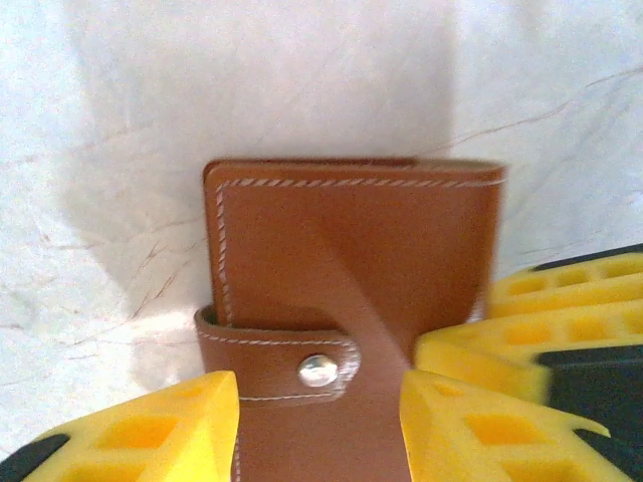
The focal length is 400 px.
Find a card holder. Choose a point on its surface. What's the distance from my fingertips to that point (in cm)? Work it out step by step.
Where the fingertips would meet: pixel (319, 391), depth ≈ 9.3 cm
Card holder: pixel (352, 251), depth ≈ 9.9 cm
Forward = object depth − fingertip depth = 9.9 − 9.3 = 0.6 cm
Right of the fingertips ≈ 0.8 cm
Down from the fingertips ≈ -3.3 cm
Total distance = √(forward² + right² + down²) = √(0.6² + 0.8² + (-3.3)²) = 3.4 cm
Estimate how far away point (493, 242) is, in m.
0.102
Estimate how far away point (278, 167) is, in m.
0.092
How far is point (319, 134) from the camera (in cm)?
11.0
